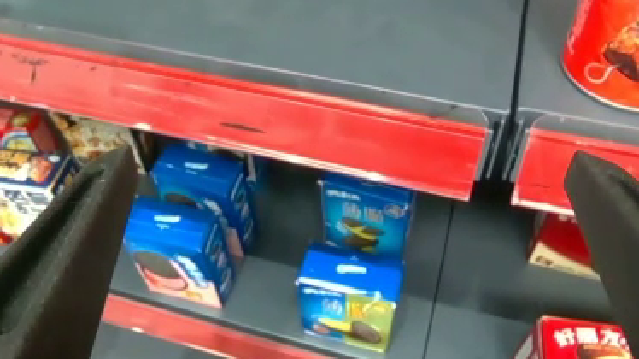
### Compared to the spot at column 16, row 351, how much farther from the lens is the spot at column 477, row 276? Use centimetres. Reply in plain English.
My estimate is 61.4cm.

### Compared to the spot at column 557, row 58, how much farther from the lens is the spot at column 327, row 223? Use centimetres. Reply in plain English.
My estimate is 33.7cm.

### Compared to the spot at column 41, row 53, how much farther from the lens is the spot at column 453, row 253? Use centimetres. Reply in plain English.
My estimate is 39.1cm.

